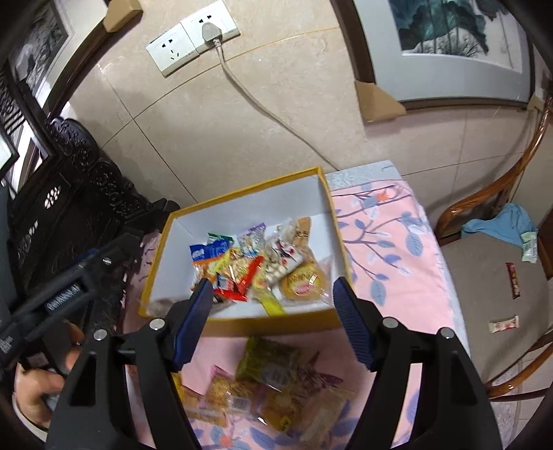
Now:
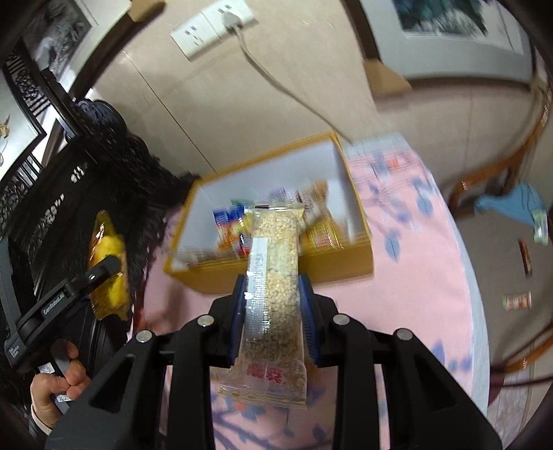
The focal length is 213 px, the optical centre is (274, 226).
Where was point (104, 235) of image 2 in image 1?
moved
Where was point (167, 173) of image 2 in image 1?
[142, 199]
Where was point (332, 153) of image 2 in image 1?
[316, 189]
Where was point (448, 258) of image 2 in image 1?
[436, 302]
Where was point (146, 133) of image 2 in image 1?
[120, 155]
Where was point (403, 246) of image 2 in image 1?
[390, 290]
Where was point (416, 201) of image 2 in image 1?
[405, 240]
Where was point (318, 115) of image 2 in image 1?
[302, 140]
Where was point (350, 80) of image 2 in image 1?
[339, 103]
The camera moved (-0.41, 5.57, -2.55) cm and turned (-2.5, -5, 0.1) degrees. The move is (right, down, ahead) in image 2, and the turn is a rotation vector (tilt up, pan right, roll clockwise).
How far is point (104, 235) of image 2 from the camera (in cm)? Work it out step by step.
Match in image 1: it moved, so can't triangulate
Estimated depth ≈ 16.7 cm
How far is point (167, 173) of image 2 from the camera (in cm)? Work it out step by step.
Match in image 1: (142, 199)
Lens distortion: too large to triangulate
Estimated depth ≈ 51.0 cm
